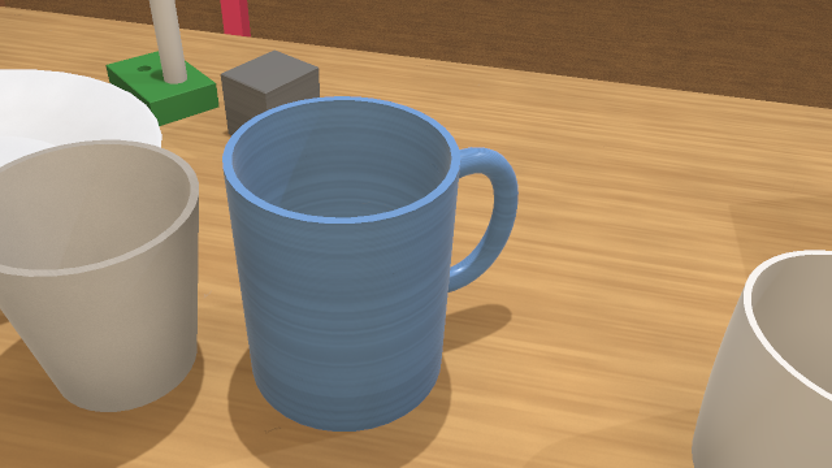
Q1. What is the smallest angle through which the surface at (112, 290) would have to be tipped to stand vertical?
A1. 9 degrees

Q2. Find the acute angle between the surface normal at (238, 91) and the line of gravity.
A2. 90 degrees

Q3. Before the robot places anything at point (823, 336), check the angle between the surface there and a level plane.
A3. 87 degrees

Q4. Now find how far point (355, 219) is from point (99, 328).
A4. 96 mm

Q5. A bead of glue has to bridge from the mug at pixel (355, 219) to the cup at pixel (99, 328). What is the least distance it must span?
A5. 11 mm

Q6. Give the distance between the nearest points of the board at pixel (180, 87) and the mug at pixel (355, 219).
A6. 179 mm

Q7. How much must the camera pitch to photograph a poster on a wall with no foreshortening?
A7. 38 degrees

